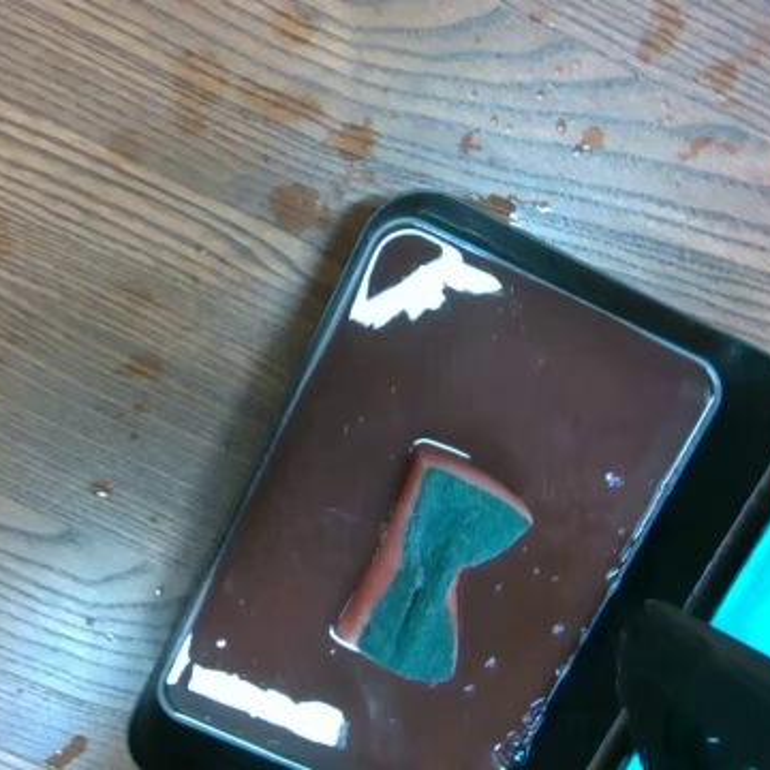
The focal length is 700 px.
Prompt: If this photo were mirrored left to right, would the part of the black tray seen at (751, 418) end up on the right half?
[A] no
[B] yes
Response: [A] no

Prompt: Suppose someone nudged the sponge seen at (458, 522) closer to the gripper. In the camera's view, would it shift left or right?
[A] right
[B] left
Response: [B] left

